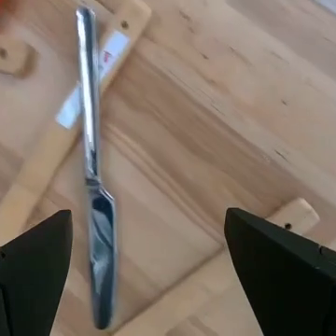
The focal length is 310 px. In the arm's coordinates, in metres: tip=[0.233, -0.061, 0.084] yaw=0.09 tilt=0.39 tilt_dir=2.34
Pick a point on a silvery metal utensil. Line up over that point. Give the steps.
Silvery metal utensil: at (94, 187)
Spot straight below the gripper: (175, 189)
Offset right in the picture ~ -0.055 m
Offset up in the picture ~ 0.000 m
Picture right, in the arm's axes = (cos(yaw), sin(yaw)) = (cos(0.09), sin(0.09)) = (0.996, 0.090)
Picture up, in the arm's axes = (-sin(yaw), cos(yaw)) = (-0.090, 0.996)
Move = offset right * picture right + offset up * picture up = -0.055 * (0.996, 0.090) + 0.000 * (-0.090, 0.996) = (-0.055, -0.005) m
Target = tip + move = (0.233, -0.061) + (-0.055, -0.005) = (0.178, -0.066) m
Length of the move = sqrt((-0.055)**2 + (-0.005)**2) = 0.055 m
Already lined up (within 0.02 m)? 0.055 >= 0.02, so no
